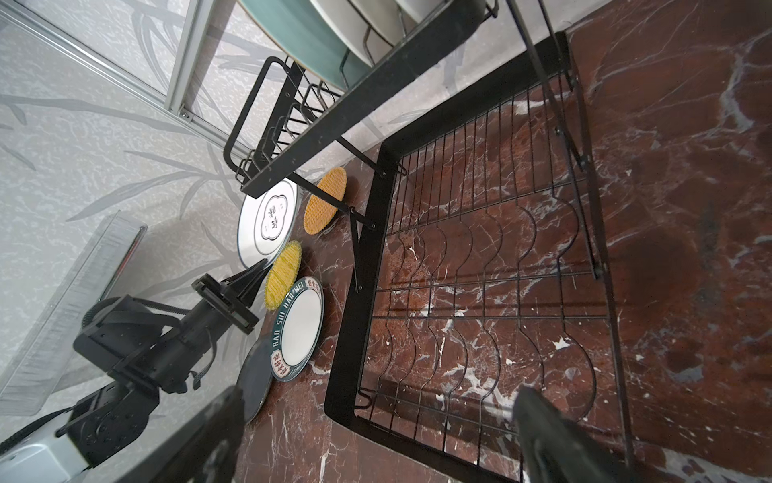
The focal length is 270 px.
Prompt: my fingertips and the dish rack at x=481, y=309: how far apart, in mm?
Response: 253mm away.

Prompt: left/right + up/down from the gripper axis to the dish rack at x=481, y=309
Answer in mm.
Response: It's 119mm to the right and 118mm down in the gripper's frame.

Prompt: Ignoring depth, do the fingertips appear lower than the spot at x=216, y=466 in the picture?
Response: No.

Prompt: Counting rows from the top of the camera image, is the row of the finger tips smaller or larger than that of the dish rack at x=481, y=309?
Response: The row number is larger for the finger tips.

